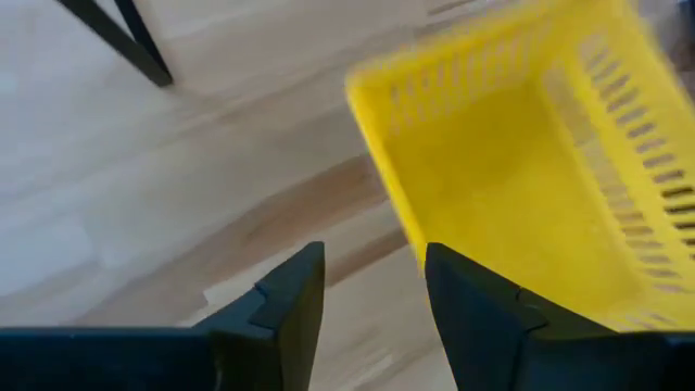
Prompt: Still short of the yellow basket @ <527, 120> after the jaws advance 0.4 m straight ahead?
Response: no

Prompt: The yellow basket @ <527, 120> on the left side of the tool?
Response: no

